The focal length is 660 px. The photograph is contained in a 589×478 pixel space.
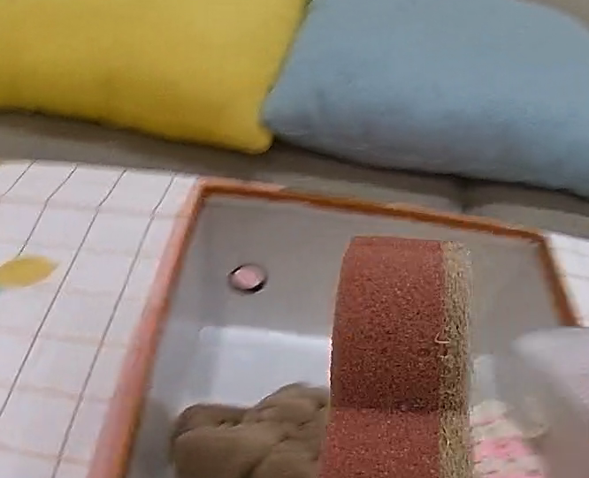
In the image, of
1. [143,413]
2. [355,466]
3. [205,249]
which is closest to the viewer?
[355,466]

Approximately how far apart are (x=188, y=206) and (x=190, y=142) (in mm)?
298

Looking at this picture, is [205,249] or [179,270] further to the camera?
[205,249]

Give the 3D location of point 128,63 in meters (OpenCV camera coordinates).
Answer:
(-0.164, -0.175, 0.621)

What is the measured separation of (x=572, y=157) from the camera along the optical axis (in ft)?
2.041

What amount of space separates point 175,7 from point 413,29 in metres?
0.256

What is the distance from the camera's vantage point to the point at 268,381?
41.2 cm

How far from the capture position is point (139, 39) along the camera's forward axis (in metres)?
0.637

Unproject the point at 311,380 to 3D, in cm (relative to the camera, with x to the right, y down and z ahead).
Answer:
(1.1, 9.0, 41.7)

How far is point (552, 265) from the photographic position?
0.363m

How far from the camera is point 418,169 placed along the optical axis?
0.652 m

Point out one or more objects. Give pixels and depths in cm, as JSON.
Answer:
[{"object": "orange-rimmed bin", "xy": [149, 341], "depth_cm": 28.0}, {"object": "red-brown sponge", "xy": [397, 394], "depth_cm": 13.2}]

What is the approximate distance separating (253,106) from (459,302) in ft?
1.666

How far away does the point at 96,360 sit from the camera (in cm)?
41.8

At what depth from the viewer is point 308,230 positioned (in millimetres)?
397

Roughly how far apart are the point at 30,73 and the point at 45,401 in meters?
0.382

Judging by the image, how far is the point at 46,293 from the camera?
0.462 meters

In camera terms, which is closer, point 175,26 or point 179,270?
point 179,270
